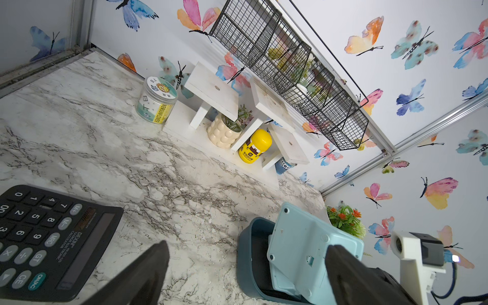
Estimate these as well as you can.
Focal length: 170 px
Tell me which way, left or right, the TCP should go for the calculator.
=> Left
How far past the fingertips, in the pointing direction, is the calculator, in mm?
=> 109 mm
